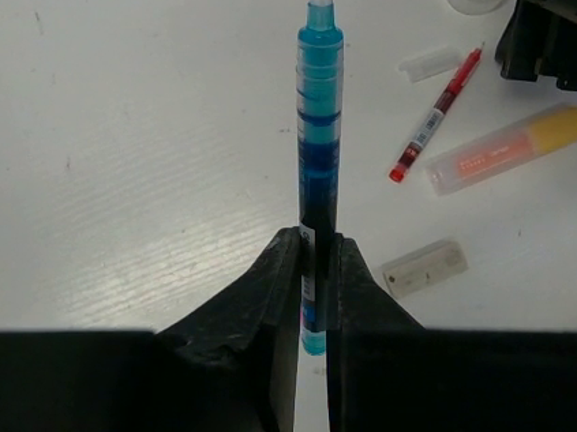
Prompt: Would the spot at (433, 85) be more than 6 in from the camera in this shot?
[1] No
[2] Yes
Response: 2

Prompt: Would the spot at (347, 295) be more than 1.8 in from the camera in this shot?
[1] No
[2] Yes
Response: 2

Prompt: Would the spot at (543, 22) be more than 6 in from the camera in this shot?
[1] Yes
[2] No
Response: 1

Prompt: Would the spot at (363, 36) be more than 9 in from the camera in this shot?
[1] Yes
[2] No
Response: 1

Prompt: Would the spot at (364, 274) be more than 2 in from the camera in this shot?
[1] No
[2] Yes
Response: 2

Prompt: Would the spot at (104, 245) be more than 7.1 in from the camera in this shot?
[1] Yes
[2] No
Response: 1

